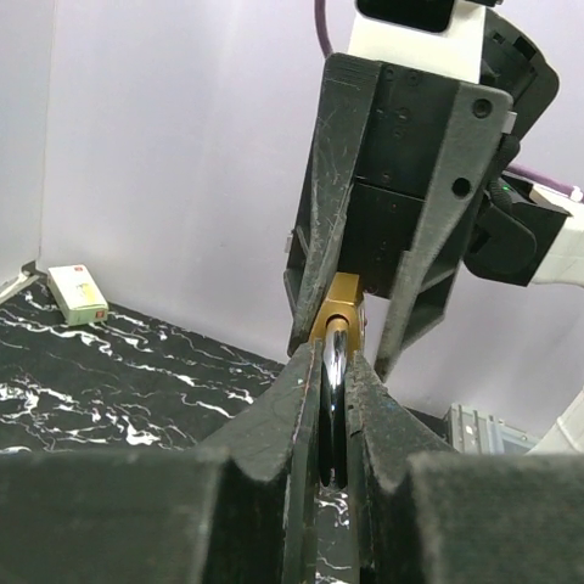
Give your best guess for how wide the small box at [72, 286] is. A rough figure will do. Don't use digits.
Six centimetres.
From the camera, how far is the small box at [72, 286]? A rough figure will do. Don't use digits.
Eighty centimetres.
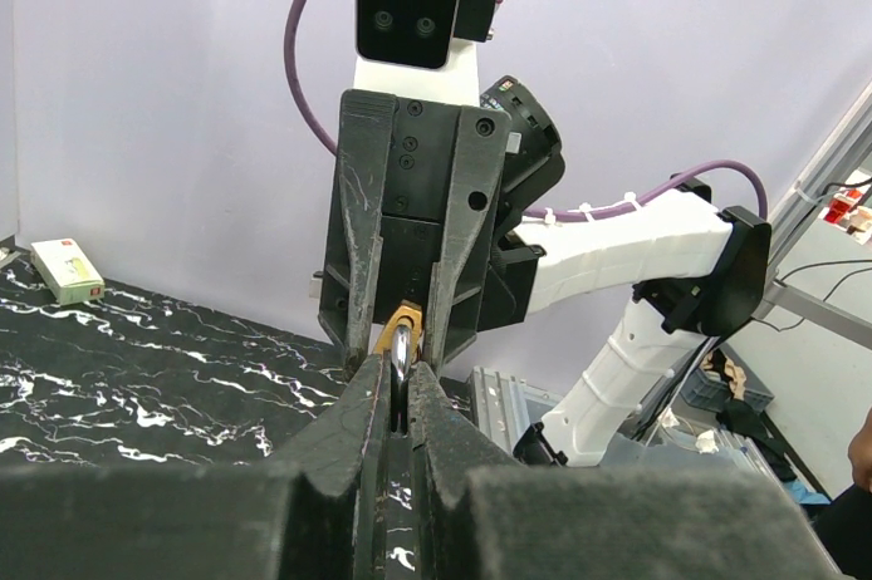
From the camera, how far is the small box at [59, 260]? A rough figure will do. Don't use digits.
Seventy-five centimetres.
